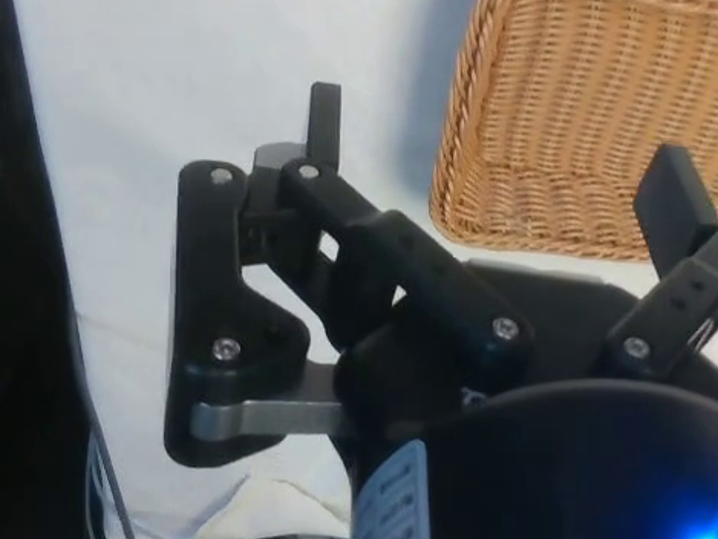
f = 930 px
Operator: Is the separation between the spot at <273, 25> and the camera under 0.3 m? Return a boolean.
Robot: False
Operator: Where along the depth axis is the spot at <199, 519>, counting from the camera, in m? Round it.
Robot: 0.94
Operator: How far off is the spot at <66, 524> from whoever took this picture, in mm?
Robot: 1181
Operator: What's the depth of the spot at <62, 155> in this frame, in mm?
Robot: 640
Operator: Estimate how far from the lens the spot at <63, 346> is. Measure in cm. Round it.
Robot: 139
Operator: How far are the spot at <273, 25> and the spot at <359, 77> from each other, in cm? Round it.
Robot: 6
